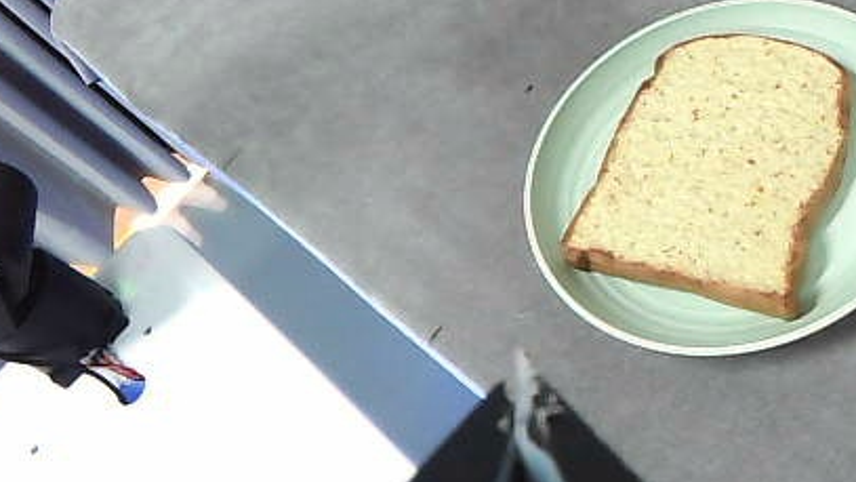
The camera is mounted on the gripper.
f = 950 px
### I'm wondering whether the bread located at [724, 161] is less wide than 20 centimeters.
yes

